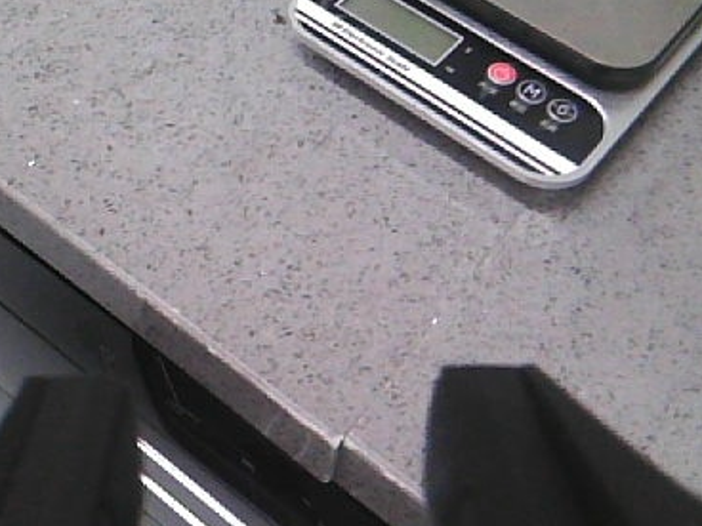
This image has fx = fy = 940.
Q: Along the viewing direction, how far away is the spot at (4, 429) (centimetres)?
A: Around 11.3 centimetres.
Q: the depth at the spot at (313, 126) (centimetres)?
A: Around 39.6 centimetres.
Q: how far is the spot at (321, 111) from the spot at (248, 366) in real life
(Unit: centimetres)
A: Around 12.4 centimetres.
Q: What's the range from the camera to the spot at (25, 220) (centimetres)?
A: Around 36.6 centimetres.
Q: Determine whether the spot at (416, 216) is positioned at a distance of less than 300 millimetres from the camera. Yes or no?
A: No.
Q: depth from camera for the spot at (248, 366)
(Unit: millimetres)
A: Around 335 millimetres.
